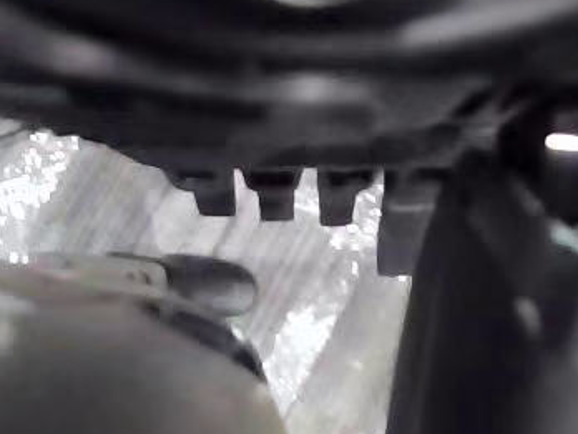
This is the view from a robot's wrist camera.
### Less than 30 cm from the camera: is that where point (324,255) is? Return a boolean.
false

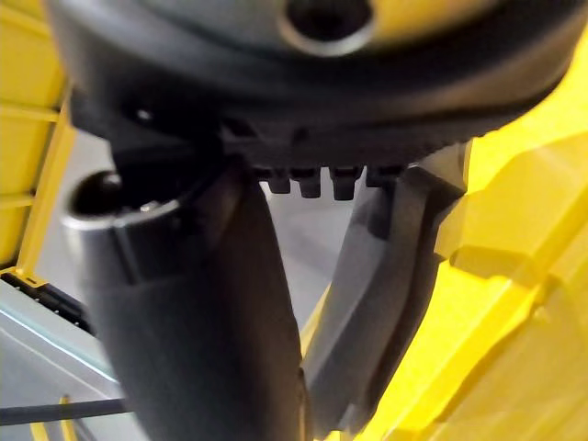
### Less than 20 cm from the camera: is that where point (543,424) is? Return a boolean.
true

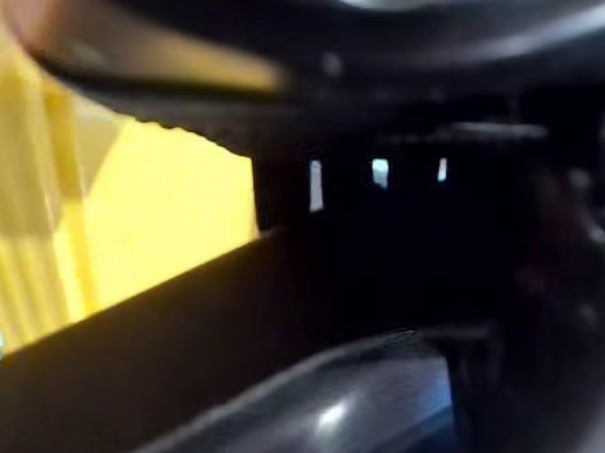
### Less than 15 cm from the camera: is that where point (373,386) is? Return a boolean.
true

